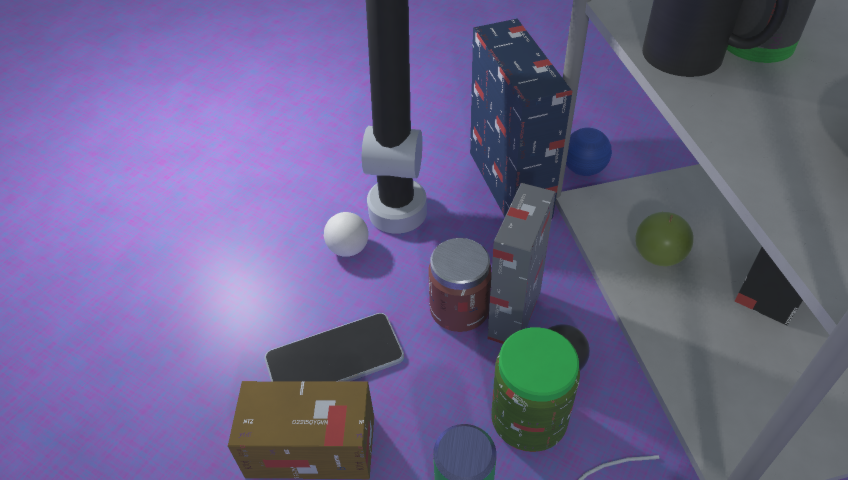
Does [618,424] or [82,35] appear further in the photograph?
[82,35]

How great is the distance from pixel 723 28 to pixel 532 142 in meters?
0.26

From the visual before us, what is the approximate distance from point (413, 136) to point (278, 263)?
24.0cm

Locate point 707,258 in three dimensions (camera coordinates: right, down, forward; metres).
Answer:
(0.352, 0.023, 0.874)

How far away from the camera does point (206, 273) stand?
89.9 cm

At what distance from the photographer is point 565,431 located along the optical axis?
727 mm

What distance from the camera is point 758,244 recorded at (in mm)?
886

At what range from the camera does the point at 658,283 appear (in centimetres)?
85.0

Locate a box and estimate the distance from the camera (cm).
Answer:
(303, 430), 66.9 cm

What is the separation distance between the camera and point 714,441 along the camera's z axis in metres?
0.71

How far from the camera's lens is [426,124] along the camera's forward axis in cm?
108.2

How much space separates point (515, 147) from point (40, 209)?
2.185ft

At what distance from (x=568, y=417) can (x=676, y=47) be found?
1.197 feet

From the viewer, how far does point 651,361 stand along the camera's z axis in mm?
779

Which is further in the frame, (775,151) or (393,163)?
(393,163)

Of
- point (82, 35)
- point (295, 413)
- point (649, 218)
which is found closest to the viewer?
point (295, 413)

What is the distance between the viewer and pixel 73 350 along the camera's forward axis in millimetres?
827

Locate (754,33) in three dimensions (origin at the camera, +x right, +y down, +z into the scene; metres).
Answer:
(0.300, -0.187, 0.639)
